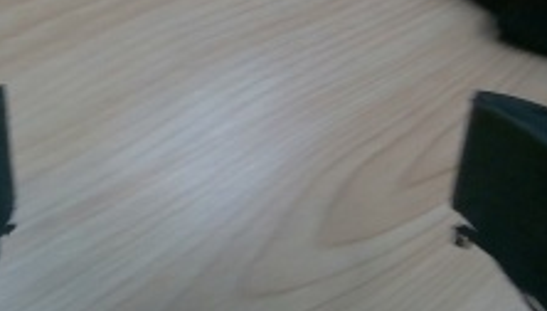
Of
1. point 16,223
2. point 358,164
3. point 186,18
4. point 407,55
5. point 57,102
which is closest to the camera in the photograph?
point 16,223

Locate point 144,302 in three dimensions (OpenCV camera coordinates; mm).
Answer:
(-32, 36, 132)

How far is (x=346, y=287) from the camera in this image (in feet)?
0.497

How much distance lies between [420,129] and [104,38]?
0.381ft

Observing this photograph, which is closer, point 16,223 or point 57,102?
point 16,223

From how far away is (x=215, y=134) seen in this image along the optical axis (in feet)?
0.558

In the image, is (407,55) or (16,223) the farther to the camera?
(407,55)

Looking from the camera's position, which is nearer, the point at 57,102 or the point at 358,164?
the point at 57,102

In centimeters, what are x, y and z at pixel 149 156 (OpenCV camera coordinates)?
(-3.7, 0.0, 15.7)

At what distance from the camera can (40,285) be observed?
12.6 centimetres

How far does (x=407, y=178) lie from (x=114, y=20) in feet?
0.379

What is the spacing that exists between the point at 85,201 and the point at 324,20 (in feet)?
0.419

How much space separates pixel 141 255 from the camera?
0.138 meters

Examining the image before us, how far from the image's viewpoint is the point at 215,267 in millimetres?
143

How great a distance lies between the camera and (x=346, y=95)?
199 mm

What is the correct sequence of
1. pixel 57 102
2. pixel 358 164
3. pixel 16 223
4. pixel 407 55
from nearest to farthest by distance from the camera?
1. pixel 16 223
2. pixel 57 102
3. pixel 358 164
4. pixel 407 55

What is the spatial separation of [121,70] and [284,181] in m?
0.066

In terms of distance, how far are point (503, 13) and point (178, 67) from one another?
0.499ft

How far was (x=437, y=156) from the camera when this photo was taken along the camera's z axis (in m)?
0.192

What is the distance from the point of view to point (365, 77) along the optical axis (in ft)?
0.681

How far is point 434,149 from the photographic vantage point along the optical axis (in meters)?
0.194

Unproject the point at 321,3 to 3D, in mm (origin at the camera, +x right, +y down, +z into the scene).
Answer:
(20, -65, 230)

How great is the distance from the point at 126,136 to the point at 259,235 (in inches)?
1.94
